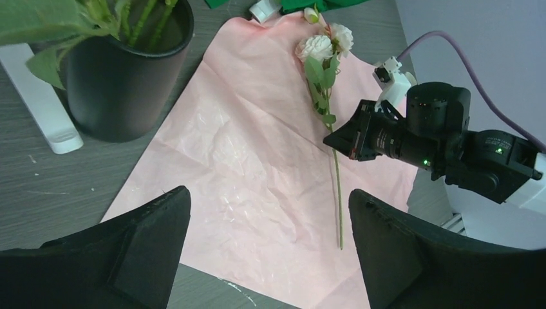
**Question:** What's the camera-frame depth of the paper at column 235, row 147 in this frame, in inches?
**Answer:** It's roughly 17.1 in from the lens.

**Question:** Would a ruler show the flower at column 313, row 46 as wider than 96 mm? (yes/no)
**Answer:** no

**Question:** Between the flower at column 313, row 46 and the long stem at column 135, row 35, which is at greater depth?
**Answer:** The flower, by depth.

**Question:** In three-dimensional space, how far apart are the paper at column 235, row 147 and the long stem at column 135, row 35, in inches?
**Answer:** Estimated: 9.5 in.

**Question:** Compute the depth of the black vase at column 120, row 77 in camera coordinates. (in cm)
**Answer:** Close to 20.4 cm.

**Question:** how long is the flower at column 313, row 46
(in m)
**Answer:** That's around 0.069 m.

